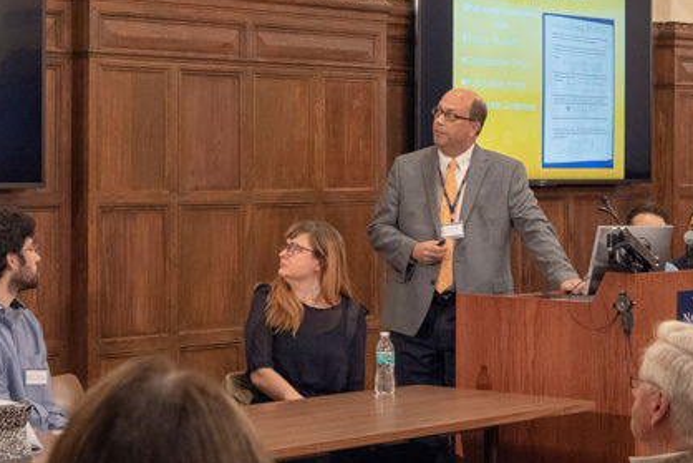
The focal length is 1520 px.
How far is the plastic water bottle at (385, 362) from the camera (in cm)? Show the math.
Edge pixels: (385, 330), (385, 394)
True span ~ 22.6 cm
Span in pixels = 394 - 330 = 64 px
Depth = focal length * true span / span in pixels = 1520 * 22.6 / 64 = 536.8 cm
